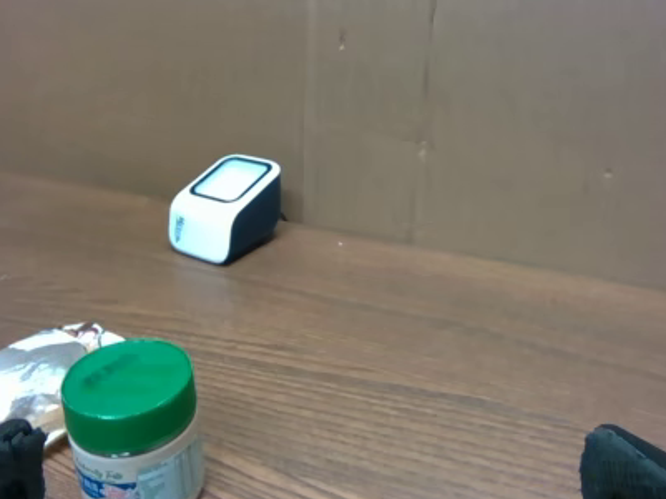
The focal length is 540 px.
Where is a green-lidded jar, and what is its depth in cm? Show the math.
Position in the image: (128, 395)
Edges: (72, 445), (197, 426)
Apparent size = sqrt((197 - 72)**2 + (445 - 426)**2) = 126 px
Actual size ~ 6.0 cm
Depth = focal length * actual size / apparent size = 540 * 6.0 / 126 = 25.7 cm
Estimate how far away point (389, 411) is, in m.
0.380
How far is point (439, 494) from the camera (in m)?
0.315
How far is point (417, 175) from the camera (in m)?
0.620
